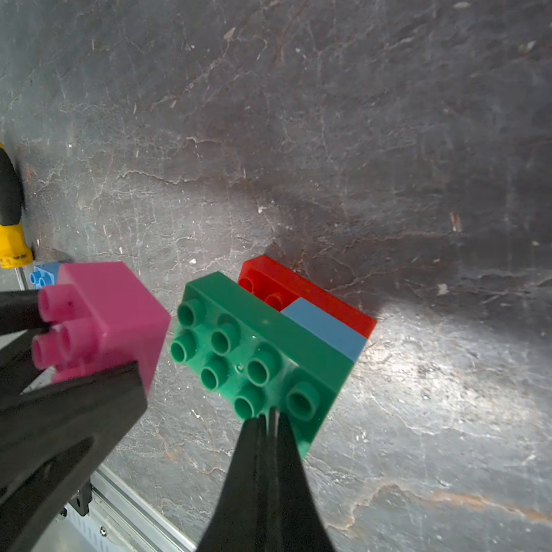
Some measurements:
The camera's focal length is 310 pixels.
**Question:** The length of the green brick at <254, 357> is what?
**Answer:** Approx. 6.0 cm

**Question:** From this photo, how wide is the green brick at <254, 357>?
**Answer:** Approx. 3.5 cm

**Question:** Estimate, in the real 3D scene, the distance from the long red studded plastic brick at <266, 278> to the pink square studded plastic brick at <107, 317>.
**Answer:** Approx. 7.5 cm

**Question:** What's the z-distance of the long red studded plastic brick at <266, 278> from the camera?
**Answer:** Approx. 14.3 cm

